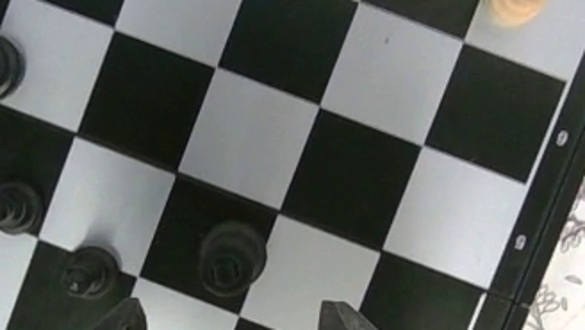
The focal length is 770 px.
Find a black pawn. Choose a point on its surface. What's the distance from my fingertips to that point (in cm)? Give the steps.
Where the fingertips would meet: pixel (233, 316), depth ≈ 14.9 cm
Black pawn: pixel (232, 248), depth ≈ 22.1 cm
Ahead = object depth - fingertip depth = 22.1 - 14.9 = 7.2 cm
Right of the fingertips ≈ -0.1 cm
Down from the fingertips ≈ -1.0 cm
Total distance = √(ahead² + right² + down²) = √(7.2² + (-0.1)² + (-1.0)²) = 7.3 cm
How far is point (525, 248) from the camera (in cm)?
22.2
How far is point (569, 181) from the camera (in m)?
0.220
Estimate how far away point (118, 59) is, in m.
0.223
